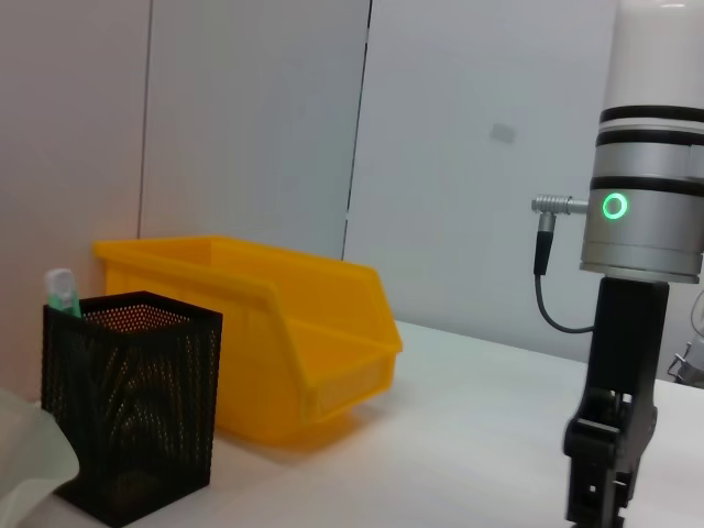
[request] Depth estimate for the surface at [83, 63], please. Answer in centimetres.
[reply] around 51.4 centimetres
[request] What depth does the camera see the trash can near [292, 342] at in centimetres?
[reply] around 44.3 centimetres
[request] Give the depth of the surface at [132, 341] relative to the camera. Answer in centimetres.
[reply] around 34.7 centimetres
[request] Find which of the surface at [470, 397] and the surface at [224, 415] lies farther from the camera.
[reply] the surface at [470, 397]
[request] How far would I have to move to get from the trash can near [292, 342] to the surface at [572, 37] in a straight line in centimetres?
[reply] around 58.7 centimetres
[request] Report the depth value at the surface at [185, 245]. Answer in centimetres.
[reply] around 62.2 centimetres
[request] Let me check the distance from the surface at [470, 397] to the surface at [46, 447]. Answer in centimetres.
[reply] around 39.1 centimetres
